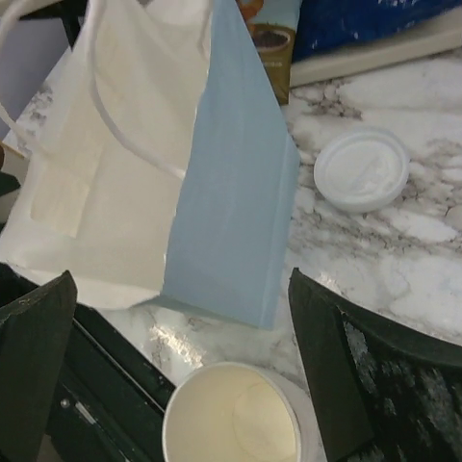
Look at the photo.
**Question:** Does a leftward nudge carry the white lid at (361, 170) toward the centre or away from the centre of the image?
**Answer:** Toward the centre.

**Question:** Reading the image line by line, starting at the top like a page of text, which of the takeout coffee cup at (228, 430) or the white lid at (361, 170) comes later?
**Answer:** The takeout coffee cup.

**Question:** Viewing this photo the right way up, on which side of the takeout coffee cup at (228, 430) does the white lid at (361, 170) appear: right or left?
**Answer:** Right.

